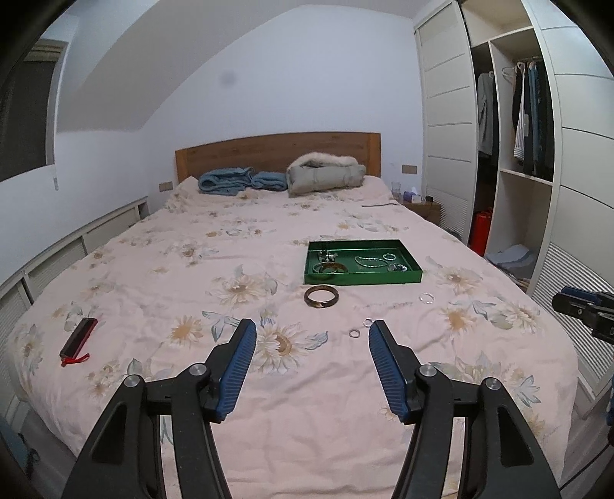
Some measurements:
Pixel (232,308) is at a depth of 49.1 centimetres.
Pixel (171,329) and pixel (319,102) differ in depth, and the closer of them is pixel (171,329).
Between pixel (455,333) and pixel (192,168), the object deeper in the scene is pixel (192,168).
